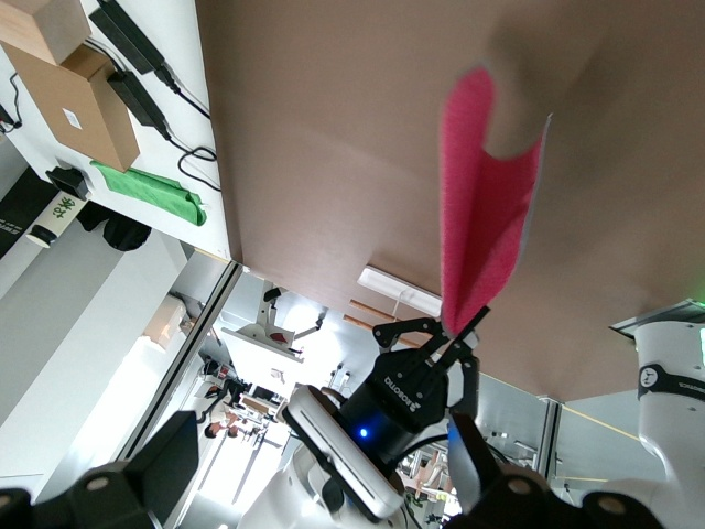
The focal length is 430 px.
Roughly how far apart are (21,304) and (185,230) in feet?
5.096

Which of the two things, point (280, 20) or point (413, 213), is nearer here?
point (280, 20)

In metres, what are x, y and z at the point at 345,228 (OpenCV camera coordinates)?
(-0.023, -0.085, 0.972)

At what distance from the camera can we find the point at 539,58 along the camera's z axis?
491mm

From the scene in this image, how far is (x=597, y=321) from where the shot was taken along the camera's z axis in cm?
92.3

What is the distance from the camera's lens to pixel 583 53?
1.536 feet

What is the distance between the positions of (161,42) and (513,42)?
547 millimetres

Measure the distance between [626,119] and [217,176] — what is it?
798mm

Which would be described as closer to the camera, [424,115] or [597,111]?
[597,111]

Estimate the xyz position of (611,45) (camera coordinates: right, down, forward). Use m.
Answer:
(0.274, -0.236, 0.451)

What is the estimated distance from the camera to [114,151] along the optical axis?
36.56 inches

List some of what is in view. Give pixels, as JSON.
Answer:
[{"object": "towel", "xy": [485, 209]}]

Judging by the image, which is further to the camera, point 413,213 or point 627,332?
point 627,332

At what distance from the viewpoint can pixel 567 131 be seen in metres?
0.559

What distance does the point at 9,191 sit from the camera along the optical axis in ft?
5.342

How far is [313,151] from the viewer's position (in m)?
0.782

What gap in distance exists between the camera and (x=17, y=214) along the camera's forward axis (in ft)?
5.291

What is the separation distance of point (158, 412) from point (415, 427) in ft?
3.366
